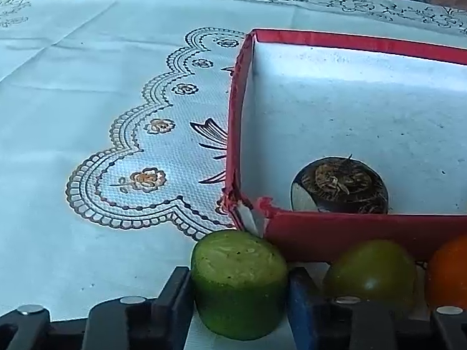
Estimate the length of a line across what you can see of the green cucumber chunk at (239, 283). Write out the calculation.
Real span ≈ 3.7 cm
Edges: (239, 230), (239, 340)
Apparent span = 340 - 230 = 110 px
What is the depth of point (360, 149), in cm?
26.3
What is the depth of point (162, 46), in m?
0.385
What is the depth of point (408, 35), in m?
0.458
